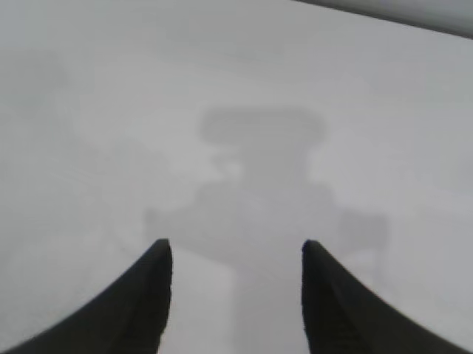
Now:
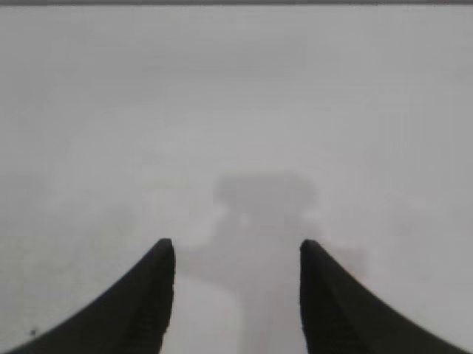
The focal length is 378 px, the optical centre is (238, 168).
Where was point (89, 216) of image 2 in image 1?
hidden
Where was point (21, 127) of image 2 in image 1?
[83, 120]
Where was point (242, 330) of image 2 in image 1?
out of view
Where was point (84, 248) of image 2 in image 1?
hidden
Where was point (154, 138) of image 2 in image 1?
[249, 177]
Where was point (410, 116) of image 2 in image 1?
out of view
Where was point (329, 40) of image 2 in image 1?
out of view
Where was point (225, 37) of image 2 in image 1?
[371, 62]
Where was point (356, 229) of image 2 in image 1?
out of view
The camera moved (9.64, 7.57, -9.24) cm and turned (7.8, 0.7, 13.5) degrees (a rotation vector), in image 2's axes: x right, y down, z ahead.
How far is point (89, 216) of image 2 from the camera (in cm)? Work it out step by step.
Same point in image 1: hidden, so can't triangulate
Depth by eye ≈ 37.2 cm
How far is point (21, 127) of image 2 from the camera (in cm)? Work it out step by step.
Same point in image 1: (83, 120)
Lens distortion: small
Without the rotation = (83, 120) rotated by (-7.8, -0.7, -13.5) degrees = (77, 209)
Shift in y = 209 - 127 = 82 px
Pixels from centre = 209 - 168 = 41 px
Depth = (focal length × move down - pixels from centre × move ahead) / shift = (378 × 7.57 - 41 × (-9.24)) / 82 = (2861.46 - (-378.84)) / 82 = 3240.3 / 82 = 39.5 cm
